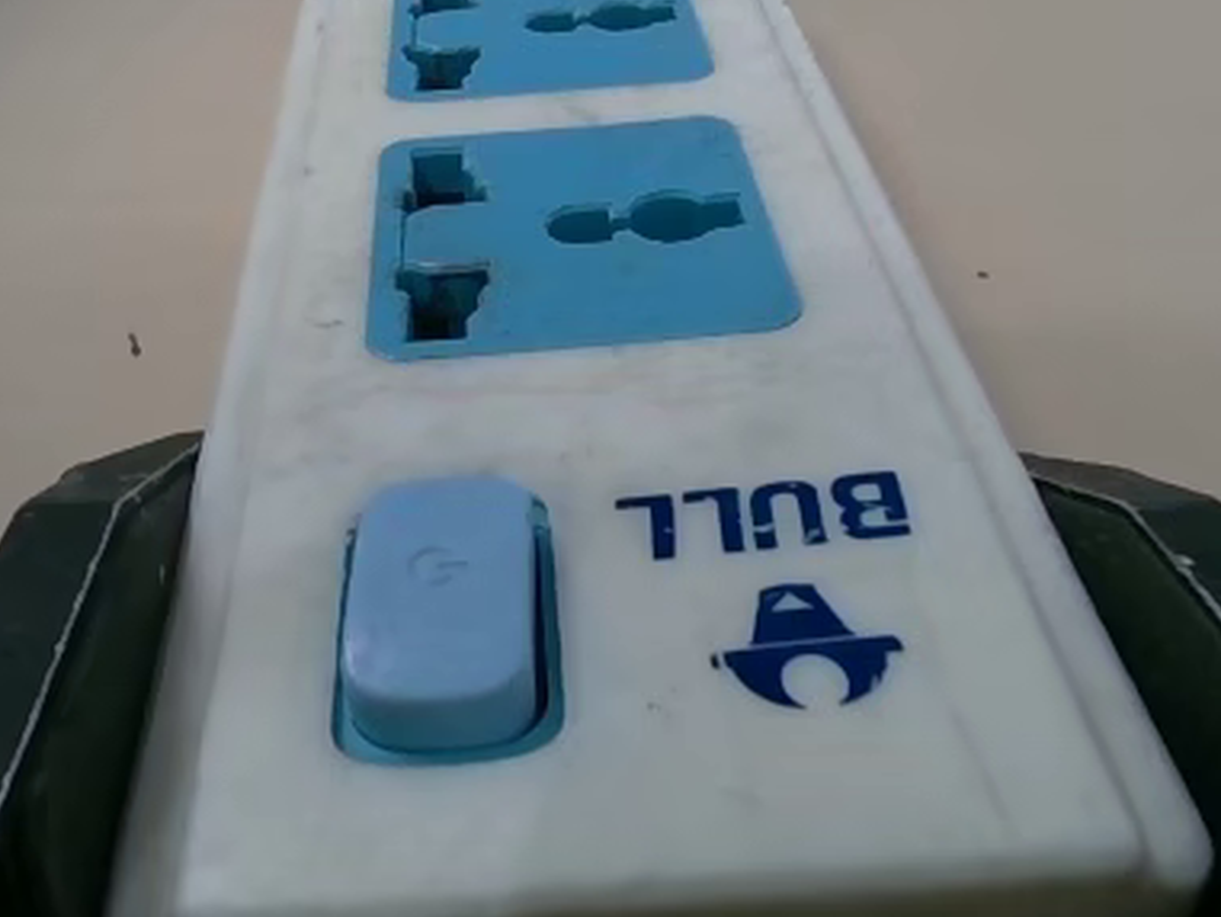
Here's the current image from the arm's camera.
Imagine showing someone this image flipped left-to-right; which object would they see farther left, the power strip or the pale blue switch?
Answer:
the power strip
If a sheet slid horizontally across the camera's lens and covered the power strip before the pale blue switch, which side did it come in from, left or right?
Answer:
right
